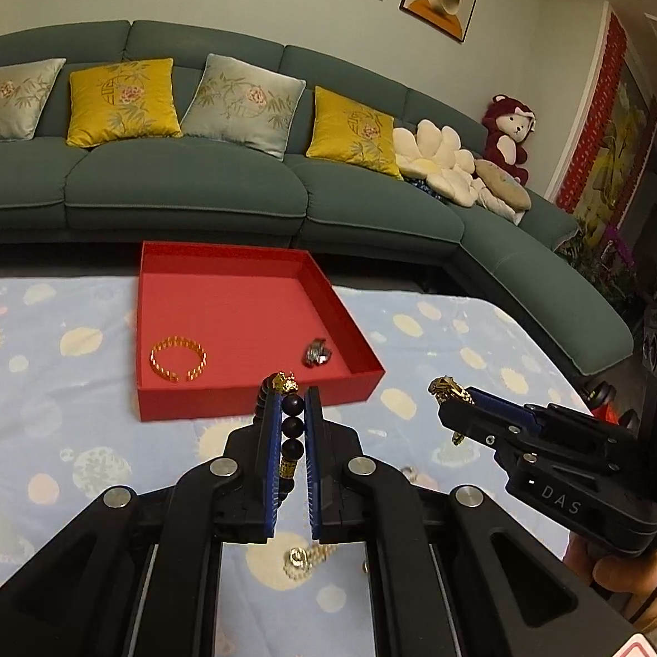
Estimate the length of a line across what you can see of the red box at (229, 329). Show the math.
Physical span ≈ 25.3 cm
Endpoints: (136, 331), (357, 328)
Span in the image = √((357 − 136)² + (331 − 328)²) = 221 px
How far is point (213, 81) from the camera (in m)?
1.083
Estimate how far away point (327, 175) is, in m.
1.097
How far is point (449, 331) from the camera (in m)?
0.533
